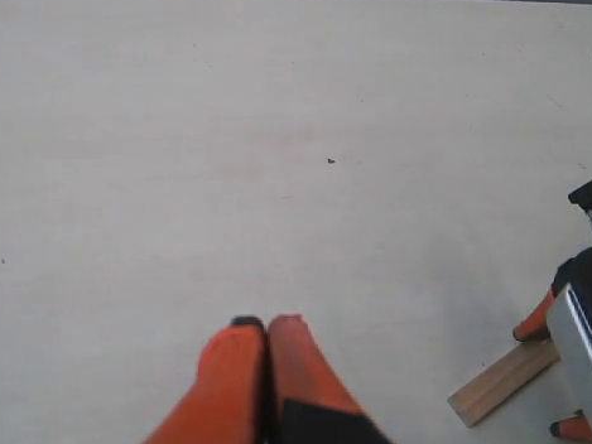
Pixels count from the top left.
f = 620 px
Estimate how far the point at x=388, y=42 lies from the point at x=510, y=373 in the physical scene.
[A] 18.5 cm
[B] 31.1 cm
B
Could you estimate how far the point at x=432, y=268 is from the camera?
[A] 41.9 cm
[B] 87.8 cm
A
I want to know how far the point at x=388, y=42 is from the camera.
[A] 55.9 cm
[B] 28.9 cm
A
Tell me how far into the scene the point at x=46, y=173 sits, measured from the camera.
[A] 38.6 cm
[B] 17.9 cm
A
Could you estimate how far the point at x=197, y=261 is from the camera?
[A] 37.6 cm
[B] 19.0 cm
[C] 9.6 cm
A
